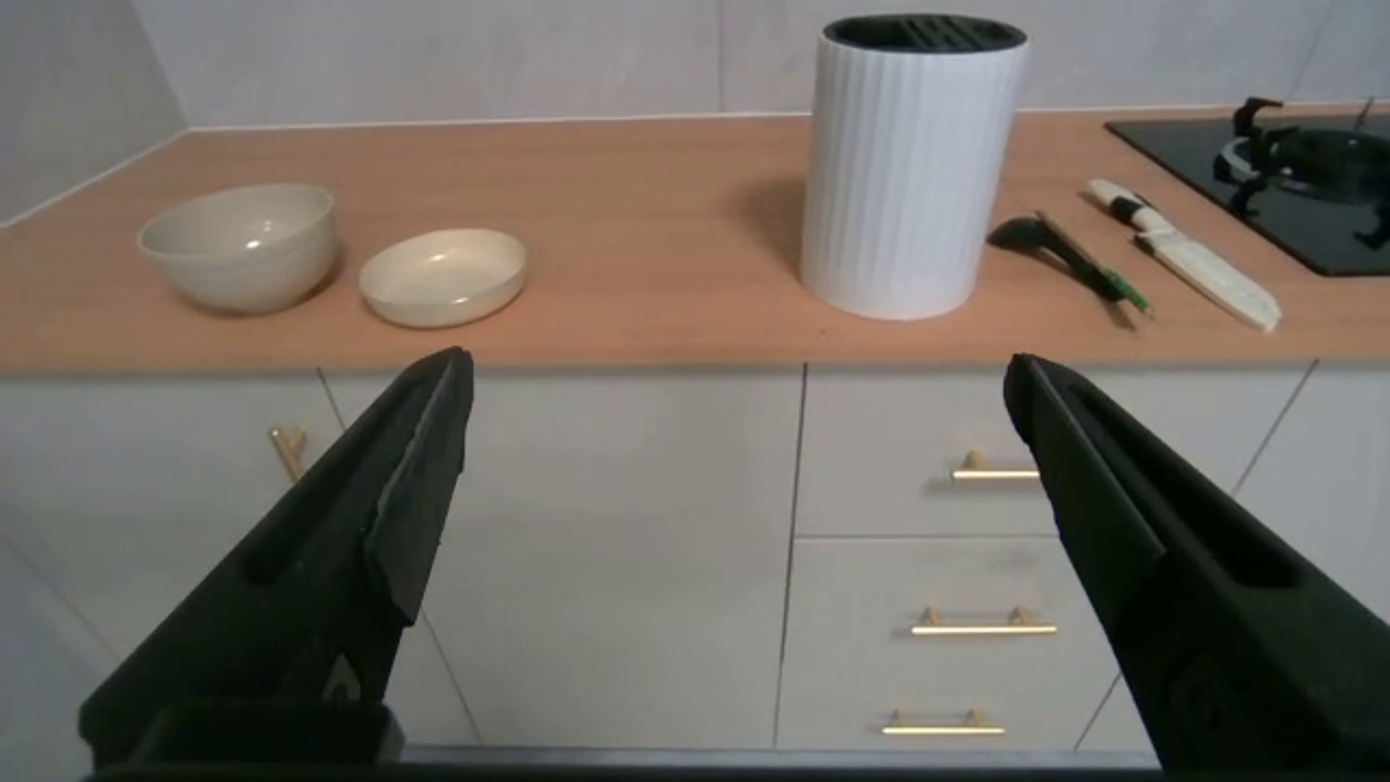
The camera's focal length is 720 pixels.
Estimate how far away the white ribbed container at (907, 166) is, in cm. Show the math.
Real size ≈ 12.3 cm
Endpoints: (813, 159), (997, 174)
Apparent size = √((997 - 813)² + (174 - 159)²) = 185 px
Distance = focal length · real size / apparent size = 720 · 12.3 / 185 = 47.9 cm
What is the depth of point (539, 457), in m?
0.599
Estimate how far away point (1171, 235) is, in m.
0.622
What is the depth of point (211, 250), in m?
0.597
